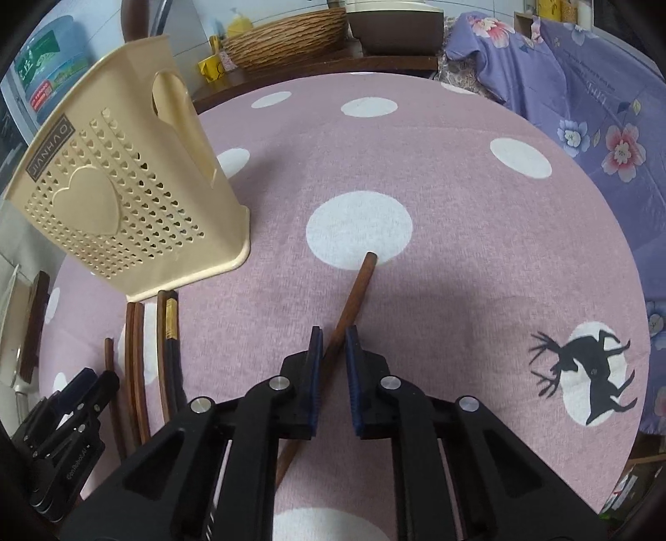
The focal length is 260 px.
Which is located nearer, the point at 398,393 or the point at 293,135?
the point at 398,393

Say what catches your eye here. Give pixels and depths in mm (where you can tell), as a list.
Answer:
- purple floral cloth (583, 104)
- cream perforated utensil holder (116, 199)
- single brown chopstick (359, 283): 143 mm
- wicker basket (287, 37)

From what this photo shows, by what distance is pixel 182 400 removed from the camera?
0.405ft

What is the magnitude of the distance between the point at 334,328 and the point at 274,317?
0.121ft

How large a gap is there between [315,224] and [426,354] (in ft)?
0.36

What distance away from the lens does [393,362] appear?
0.12 metres

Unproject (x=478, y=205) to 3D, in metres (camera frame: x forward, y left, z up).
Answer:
(0.160, -0.105, 0.046)

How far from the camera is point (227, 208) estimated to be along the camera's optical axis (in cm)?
15.8

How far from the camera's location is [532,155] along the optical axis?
0.598ft

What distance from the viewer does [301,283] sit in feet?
0.50

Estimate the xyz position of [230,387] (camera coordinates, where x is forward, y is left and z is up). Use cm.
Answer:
(12.5, 5.8, -6.7)

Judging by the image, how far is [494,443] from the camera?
49 millimetres

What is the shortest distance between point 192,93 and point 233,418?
3.348ft

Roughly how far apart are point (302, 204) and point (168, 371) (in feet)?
0.51

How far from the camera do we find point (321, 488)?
0.09m

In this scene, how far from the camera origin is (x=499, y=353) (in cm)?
10.8

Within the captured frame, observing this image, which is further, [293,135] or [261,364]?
[293,135]

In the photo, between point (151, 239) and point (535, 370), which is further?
point (151, 239)
